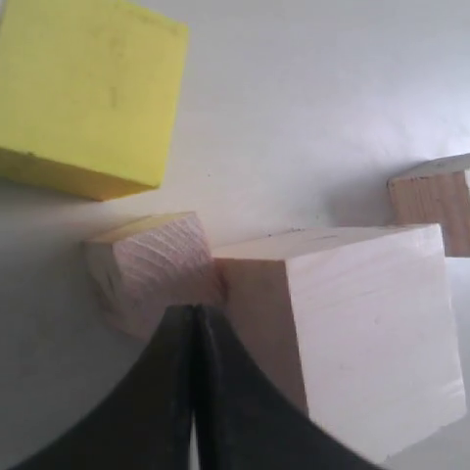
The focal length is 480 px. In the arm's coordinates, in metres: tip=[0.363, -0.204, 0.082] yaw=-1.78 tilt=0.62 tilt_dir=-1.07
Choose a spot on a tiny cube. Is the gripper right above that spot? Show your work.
Tiny cube: pixel (152, 269)
Spot straight below the gripper: (108, 303)
Error right in the picture ≈ 0.012 m
Error up in the picture ≈ 0.013 m
Picture right, in the arm's axes = (cos(yaw), sin(yaw)) = (cos(-1.78), sin(-1.78)) = (-0.208, -0.978)
Picture up, in the arm's axes = (-sin(yaw), cos(yaw)) = (0.978, -0.208)
Move = error right × picture right + error up × picture up = 0.012 × (-0.208, -0.978) + 0.013 × (0.978, -0.208) = (0.010, -0.014) m
New position = tip + move = (0.363, -0.204) + (0.010, -0.014) = (0.373, -0.218) m
Distance to move = √(0.010² + (-0.014)²) = 0.017 m
Lined up (within 0.02 m)? 0.017 < 0.02, so yes
